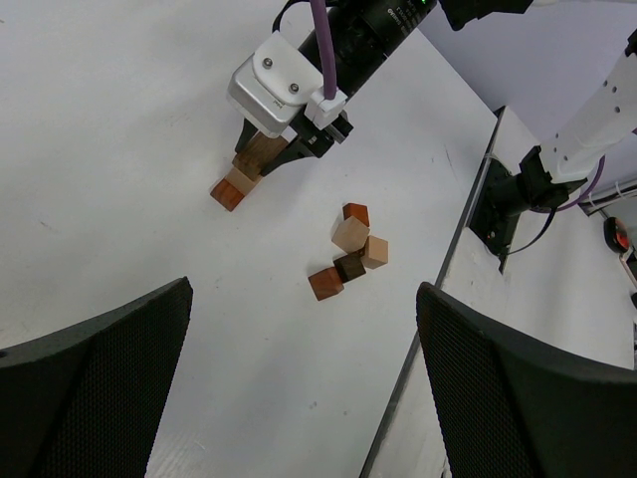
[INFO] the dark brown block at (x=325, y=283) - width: 3.5 centimetres.
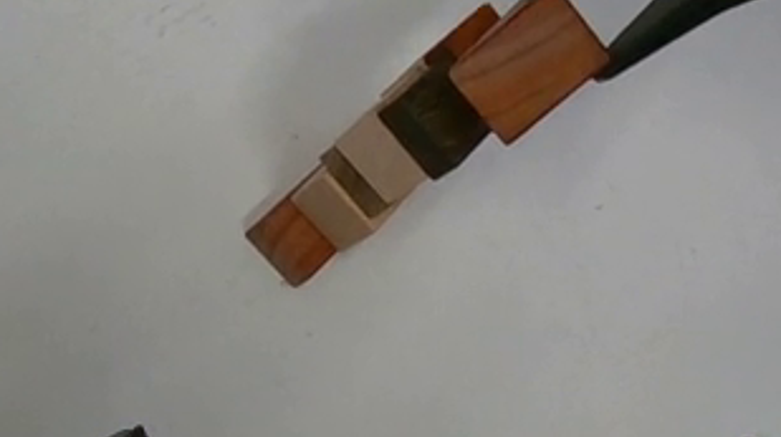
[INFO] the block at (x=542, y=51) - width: 4.1 centimetres.
